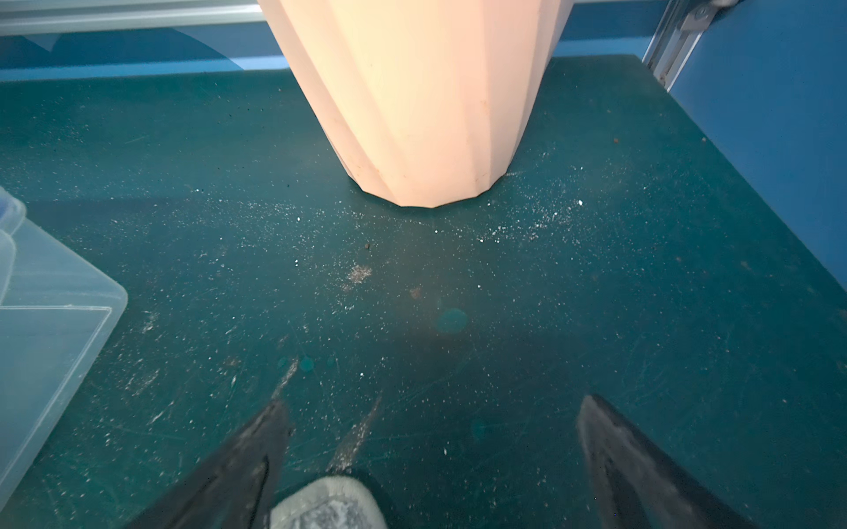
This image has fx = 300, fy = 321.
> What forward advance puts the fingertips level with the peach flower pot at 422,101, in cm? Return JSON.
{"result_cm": 10.7}
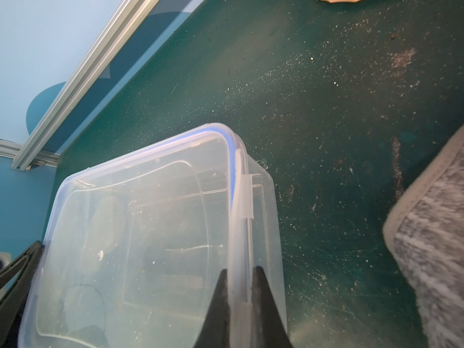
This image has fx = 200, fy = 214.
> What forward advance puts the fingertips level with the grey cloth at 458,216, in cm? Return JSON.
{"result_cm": 1.5}
